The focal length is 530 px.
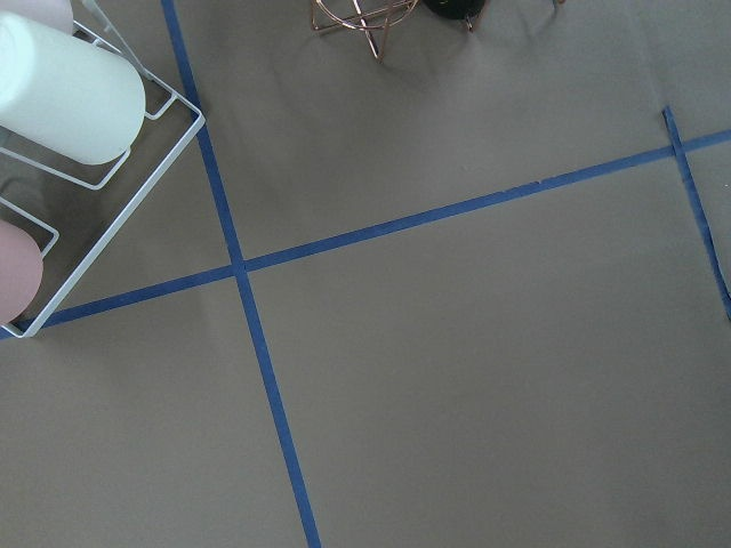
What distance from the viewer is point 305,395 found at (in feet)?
1.428

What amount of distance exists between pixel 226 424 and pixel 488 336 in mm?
227

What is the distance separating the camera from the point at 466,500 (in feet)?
1.439

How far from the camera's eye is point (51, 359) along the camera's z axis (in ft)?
1.381

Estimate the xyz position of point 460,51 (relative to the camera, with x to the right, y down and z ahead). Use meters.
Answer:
(0.084, -0.199, 0.468)

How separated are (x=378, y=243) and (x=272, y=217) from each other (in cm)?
9.2

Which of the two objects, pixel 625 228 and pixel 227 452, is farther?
pixel 625 228

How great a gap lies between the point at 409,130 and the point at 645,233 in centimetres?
22.7

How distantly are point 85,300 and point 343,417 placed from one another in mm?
228

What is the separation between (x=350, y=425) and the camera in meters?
0.436

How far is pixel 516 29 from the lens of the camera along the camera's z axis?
1.554 feet

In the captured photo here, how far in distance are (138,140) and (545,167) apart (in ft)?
1.137

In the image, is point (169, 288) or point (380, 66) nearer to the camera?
point (169, 288)

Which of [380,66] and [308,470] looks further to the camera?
[380,66]

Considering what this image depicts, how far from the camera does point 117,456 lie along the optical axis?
41.9cm

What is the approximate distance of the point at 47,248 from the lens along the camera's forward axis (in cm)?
42.3

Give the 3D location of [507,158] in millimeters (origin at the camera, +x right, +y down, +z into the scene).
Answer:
(124, -104, 464)

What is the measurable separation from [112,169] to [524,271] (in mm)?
353

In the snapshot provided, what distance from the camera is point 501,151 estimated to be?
464 millimetres

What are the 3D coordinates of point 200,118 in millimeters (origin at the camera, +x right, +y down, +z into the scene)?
(-136, -131, 438)

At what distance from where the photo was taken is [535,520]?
44.2 centimetres
